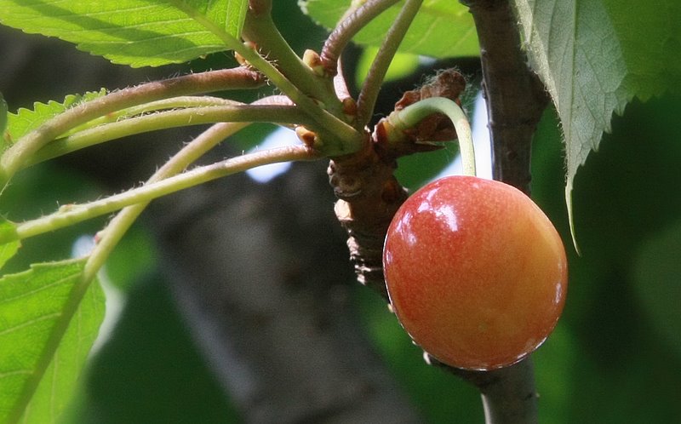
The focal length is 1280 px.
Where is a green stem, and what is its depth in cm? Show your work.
Position in the image: (158, 188)
Edge pixels: (0, 239), (306, 147)
Span in the image = √((306 − 0)² + (239 − 147)²) = 320 px
Physical span ≈ 3.7 cm
Depth = focal length × physical span / span in the image = 1280 × 3.7 / 320 = 14.8 cm
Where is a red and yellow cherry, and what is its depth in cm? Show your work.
Position in the image: (475, 272)
Edge pixels: (431, 183), (517, 360)
Span in the image = √((517 − 431)² + (360 − 183)²) = 197 px
Physical span ≈ 2.0 cm
Depth = focal length × physical span / span in the image = 1280 × 2.0 / 197 = 13.0 cm
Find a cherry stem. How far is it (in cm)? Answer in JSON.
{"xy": [454, 117], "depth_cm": 14.3}
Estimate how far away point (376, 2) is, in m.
0.152
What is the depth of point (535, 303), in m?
0.131
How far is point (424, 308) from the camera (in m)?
0.133
